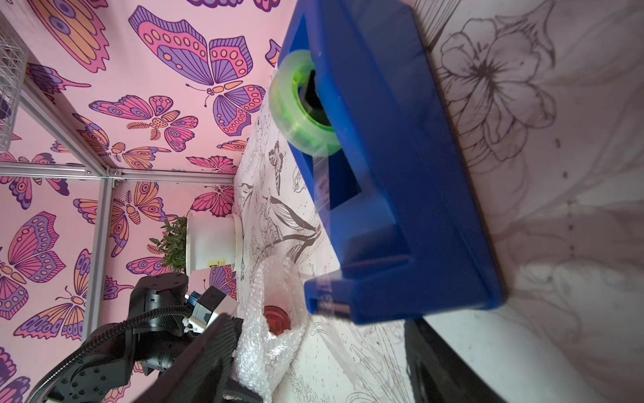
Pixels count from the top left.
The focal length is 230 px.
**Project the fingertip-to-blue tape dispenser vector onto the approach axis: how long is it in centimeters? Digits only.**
2.0

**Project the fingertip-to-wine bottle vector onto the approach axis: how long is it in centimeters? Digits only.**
10.7

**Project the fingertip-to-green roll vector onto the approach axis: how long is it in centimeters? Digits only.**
4.2

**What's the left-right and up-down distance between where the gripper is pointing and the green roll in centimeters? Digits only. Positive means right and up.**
[-0.9, +7.8]

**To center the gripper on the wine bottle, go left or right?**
left

